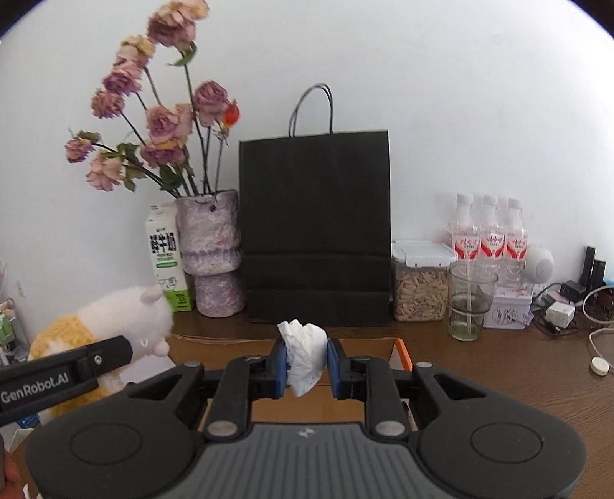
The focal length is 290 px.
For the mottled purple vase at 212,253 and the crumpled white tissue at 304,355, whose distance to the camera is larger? the mottled purple vase
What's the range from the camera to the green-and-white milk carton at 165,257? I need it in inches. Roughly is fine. around 22 in
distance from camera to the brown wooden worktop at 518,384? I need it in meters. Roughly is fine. around 0.30 m
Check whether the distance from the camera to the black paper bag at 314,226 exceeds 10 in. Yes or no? yes
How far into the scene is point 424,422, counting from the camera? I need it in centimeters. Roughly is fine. around 7 cm
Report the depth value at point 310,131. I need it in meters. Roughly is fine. around 0.50 m
